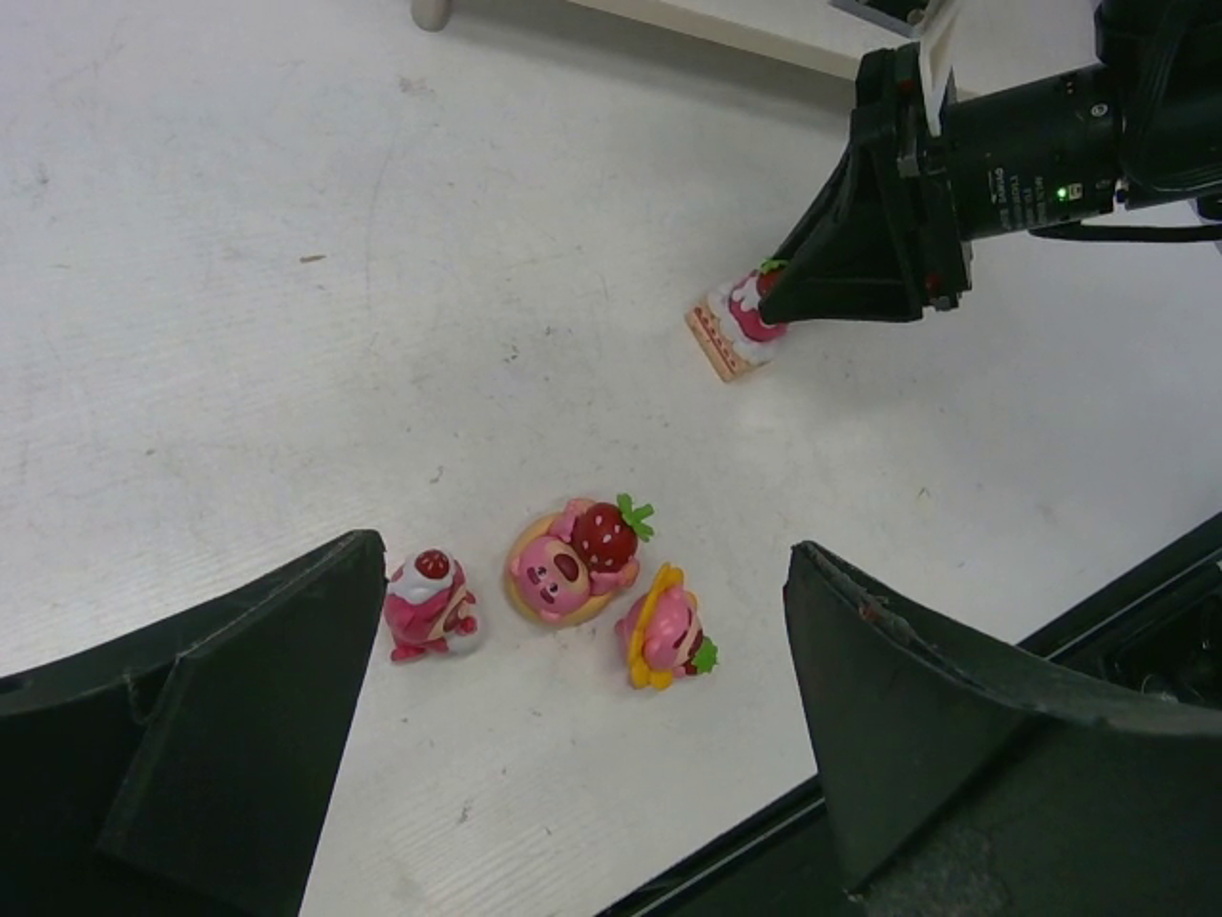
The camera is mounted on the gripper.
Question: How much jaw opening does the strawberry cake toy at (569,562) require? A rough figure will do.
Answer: 5 cm

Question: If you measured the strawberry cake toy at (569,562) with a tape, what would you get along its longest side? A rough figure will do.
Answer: 7 cm

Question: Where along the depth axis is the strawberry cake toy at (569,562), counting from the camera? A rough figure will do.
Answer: 34 cm

